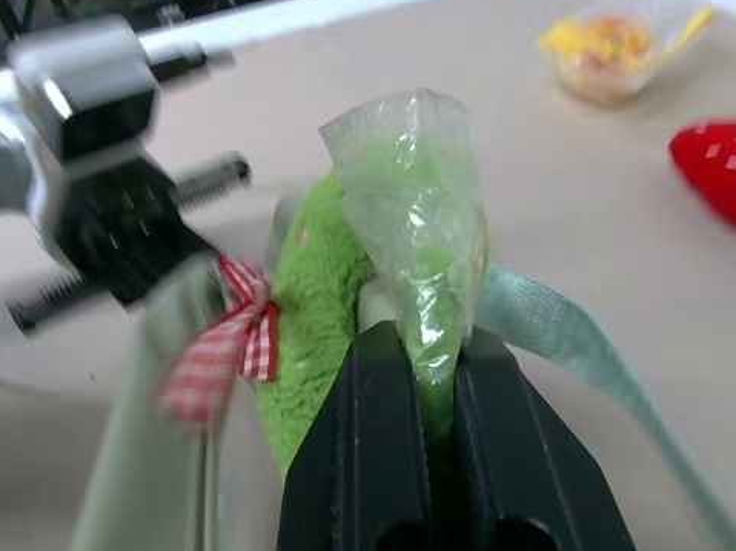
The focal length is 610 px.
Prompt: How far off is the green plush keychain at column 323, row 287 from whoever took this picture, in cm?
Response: 12.5cm

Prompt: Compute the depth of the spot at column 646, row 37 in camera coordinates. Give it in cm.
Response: 49.0cm

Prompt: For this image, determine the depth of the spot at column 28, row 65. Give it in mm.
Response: 218mm

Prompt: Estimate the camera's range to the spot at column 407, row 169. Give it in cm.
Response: 9.8cm

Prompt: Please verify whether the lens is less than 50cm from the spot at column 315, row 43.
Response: No

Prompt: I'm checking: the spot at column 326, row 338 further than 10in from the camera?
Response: No

